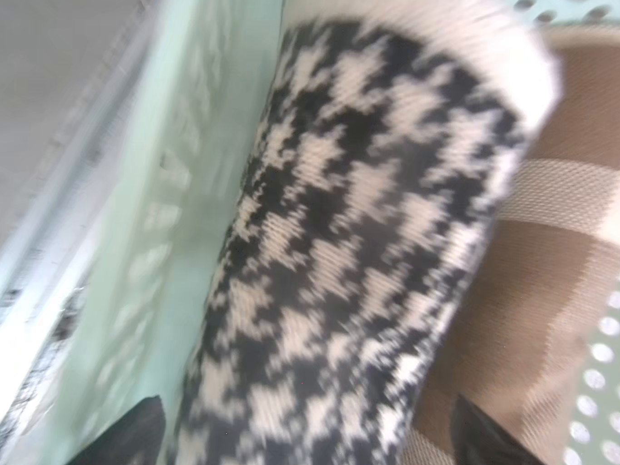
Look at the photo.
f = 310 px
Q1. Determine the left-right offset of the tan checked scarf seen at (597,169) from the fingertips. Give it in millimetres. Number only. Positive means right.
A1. 134

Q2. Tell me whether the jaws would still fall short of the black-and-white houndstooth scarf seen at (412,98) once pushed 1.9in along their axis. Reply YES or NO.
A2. NO

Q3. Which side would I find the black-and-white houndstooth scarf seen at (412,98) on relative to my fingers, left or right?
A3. right

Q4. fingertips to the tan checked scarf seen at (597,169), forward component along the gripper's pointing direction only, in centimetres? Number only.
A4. 7.6

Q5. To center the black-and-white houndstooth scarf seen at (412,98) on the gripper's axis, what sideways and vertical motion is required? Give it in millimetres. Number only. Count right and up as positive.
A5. [26, 81]

